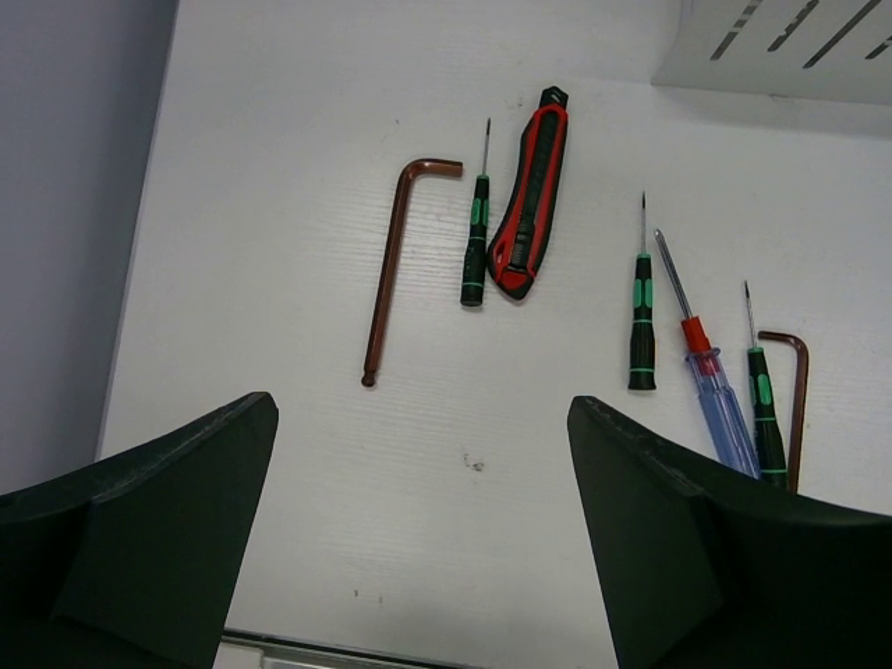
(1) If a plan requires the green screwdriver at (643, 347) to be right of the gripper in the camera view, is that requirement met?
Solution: yes
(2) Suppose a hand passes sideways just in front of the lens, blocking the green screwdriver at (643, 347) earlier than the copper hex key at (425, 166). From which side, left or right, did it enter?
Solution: right
